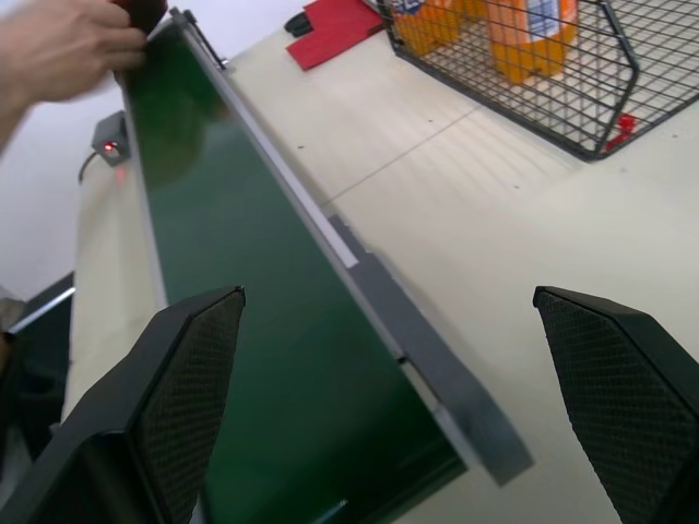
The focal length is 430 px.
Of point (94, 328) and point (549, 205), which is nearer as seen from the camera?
point (549, 205)

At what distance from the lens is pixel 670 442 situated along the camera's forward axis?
0.060 m

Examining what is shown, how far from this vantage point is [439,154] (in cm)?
30.7

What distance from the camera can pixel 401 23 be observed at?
401 millimetres

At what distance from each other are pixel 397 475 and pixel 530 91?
288mm

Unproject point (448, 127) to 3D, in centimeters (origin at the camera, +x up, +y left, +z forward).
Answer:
(10.3, -7.4, 32.3)

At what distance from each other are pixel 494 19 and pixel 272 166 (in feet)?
0.687

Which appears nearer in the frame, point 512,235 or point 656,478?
point 656,478

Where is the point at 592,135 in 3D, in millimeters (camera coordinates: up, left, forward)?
(78, -148, 260)

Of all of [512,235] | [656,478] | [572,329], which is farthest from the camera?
[512,235]

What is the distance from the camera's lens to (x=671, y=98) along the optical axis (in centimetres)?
25.7

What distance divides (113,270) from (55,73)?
177 millimetres

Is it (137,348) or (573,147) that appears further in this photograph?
(573,147)

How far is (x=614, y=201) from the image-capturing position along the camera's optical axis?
0.231m

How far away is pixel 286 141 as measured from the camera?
0.397 metres

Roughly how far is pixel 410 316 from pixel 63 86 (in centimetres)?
39.9

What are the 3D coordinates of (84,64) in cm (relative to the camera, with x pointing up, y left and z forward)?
(17.9, 23.7, 38.4)

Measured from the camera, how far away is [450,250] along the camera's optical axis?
25.2 cm

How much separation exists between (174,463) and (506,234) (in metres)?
0.218

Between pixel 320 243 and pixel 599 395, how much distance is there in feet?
0.414

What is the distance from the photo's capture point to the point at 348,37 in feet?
1.631

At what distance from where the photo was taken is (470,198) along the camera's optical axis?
10.69 inches

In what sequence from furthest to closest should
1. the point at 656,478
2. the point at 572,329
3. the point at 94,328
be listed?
1. the point at 94,328
2. the point at 572,329
3. the point at 656,478
